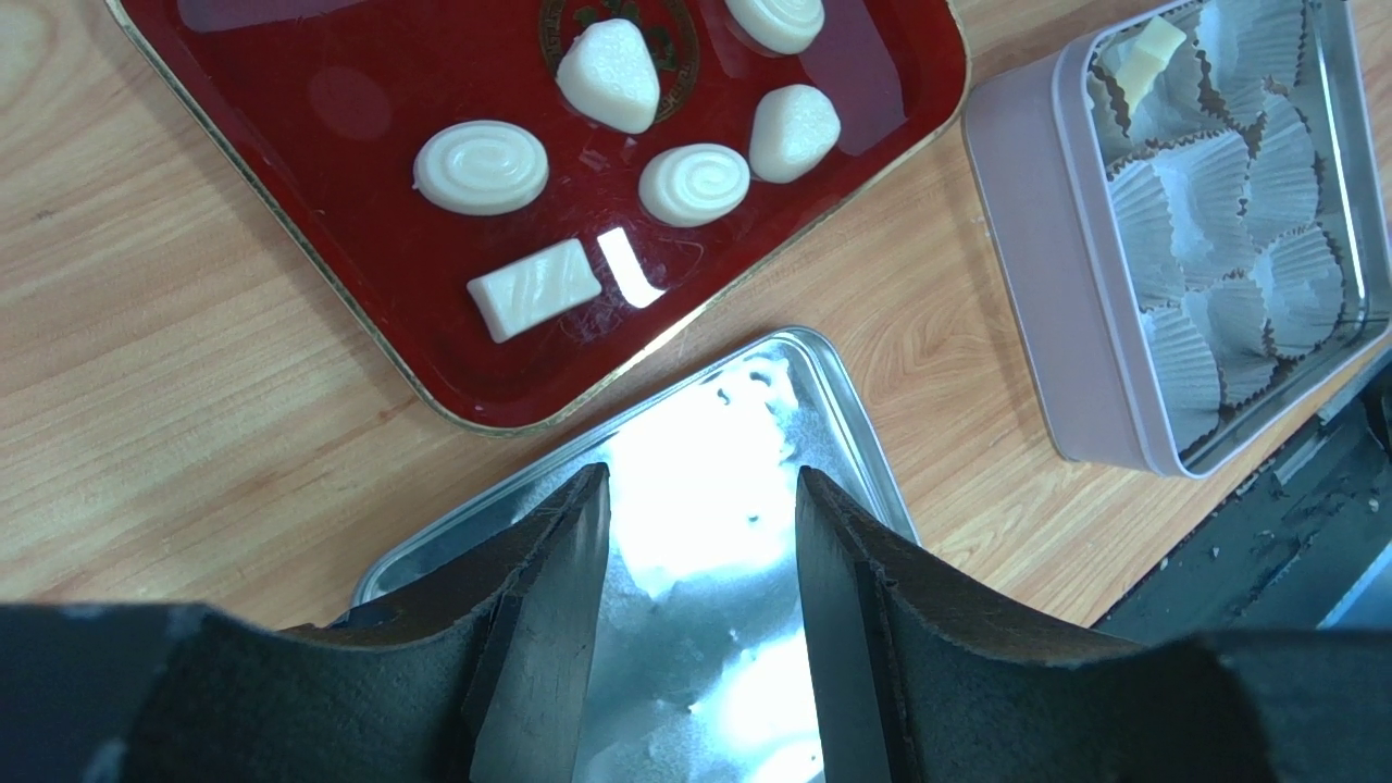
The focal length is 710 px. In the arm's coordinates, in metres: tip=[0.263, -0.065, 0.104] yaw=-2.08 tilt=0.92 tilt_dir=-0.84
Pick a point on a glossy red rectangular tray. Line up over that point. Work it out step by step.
Glossy red rectangular tray: at (321, 83)
Spot straight below the gripper: (592, 448)
Gap right in the picture ~ -0.081 m
Gap up in the picture ~ 0.106 m
Picture right, in the arm's axes = (cos(yaw), sin(yaw)) = (cos(-2.08), sin(-2.08)) = (-0.487, -0.873)
Picture up, in the arm's axes = (-sin(yaw), cos(yaw)) = (0.873, -0.487)
Move = gap right * picture right + gap up * picture up = -0.081 * (-0.487, -0.873) + 0.106 * (0.873, -0.487) = (0.132, 0.019) m
Target = tip + move = (0.263, -0.065) + (0.132, 0.019) = (0.395, -0.046) m
Distance to move = sqrt(0.132**2 + 0.019**2) = 0.133 m
Lined up already (within 0.02 m)? 0.133 >= 0.02, so no
